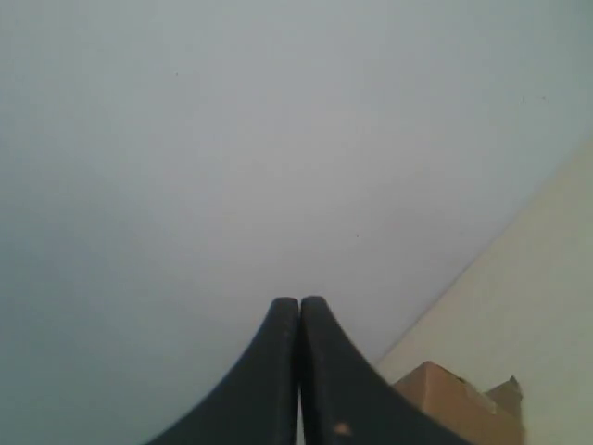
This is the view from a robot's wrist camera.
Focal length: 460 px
Should the end effector go left or right so it's aligned with the box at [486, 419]?
right
Along the approach vector, what's the offset from the TCP to the box, in cm? Number only.
19.8
Quick one: in the hand's frame, is the box up or down from the tool line, and how far, in cm?
down 23.2
